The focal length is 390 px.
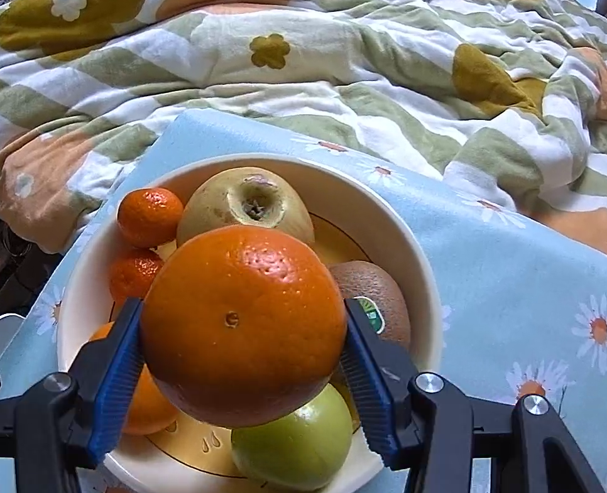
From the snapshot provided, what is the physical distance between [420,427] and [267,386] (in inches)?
1.46

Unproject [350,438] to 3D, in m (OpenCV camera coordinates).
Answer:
(0.022, 0.081, 0.150)

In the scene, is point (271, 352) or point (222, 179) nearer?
point (271, 352)

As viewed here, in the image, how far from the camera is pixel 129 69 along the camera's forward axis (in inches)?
21.92

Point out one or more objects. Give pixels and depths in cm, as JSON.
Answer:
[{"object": "orange", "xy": [242, 324], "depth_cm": 8.8}, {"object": "rumpled floral quilt", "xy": [301, 63], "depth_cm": 55.7}]

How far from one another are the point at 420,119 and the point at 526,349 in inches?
15.92

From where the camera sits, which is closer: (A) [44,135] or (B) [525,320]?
(B) [525,320]

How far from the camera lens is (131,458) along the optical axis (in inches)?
6.15

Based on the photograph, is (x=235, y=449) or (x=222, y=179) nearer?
(x=235, y=449)

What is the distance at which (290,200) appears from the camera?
0.184 metres

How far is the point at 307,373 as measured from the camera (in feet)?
0.303

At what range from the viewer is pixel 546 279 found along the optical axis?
22.3 centimetres

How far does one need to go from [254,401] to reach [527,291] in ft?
0.671

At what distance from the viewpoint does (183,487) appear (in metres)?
0.153

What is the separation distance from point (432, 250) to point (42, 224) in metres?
0.539

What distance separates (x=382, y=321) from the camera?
172 millimetres

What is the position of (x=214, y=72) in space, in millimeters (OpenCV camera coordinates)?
(-138, -282, 570)

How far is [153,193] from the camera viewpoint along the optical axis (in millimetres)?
199
